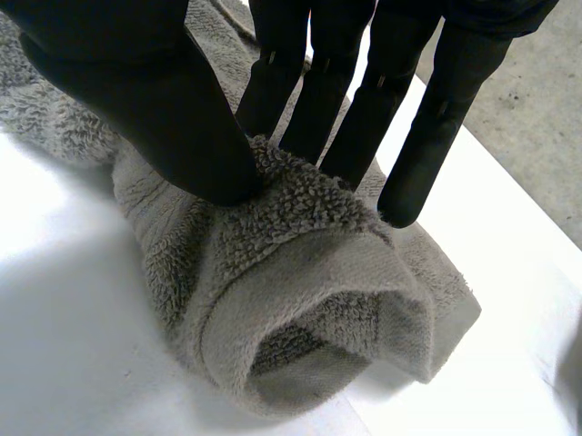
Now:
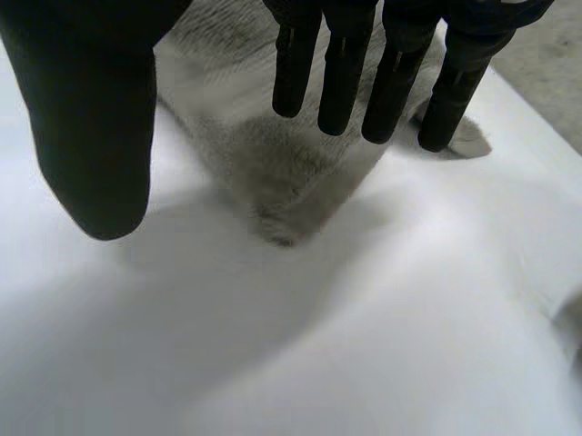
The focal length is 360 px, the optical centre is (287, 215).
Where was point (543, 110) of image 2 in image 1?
[498, 155]
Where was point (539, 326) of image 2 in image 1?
[545, 395]
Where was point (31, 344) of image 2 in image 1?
out of view
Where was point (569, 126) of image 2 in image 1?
[521, 171]
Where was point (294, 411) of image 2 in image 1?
out of view
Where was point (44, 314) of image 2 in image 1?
out of view
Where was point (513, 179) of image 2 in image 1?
[496, 238]
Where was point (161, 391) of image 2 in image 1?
out of view
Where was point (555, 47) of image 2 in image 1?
[507, 100]
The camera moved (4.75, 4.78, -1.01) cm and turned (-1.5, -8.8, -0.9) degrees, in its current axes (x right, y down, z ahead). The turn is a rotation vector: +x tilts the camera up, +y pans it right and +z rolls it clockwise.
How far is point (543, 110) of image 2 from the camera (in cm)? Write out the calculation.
In image 1: (498, 155)
Lens distortion: small
With the camera's turn undone = (498, 155) rotated by (1.5, 8.8, 0.9) degrees = (583, 142)
Disparity in x = 583 - 543 = 40 px
Pixels from centre = 583 - 287 = 296 px
Depth = (focal length · move right - pixels from centre · move ahead) / disparity = (360 · 4.75 - 296 · (-1.01)) / 40 = (1710 - (-298.96)) / 40 = 2008.96 / 40 = 50.2 cm
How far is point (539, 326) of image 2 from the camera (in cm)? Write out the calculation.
In image 1: (545, 395)
Lens distortion: small
With the camera's turn undone = (545, 395) rotated by (1.5, 8.8, 0.9) degrees = (632, 412)
Disparity in x = 632 - 539 = 93 px
Pixels from centre = 632 - 287 = 345 px
Depth = (focal length · move right - pixels from centre · move ahead) / disparity = (360 · 4.75 - 345 · (-1.01)) / 93 = (1710 - (-348.45)) / 93 = 2058.45 / 93 = 22.1 cm
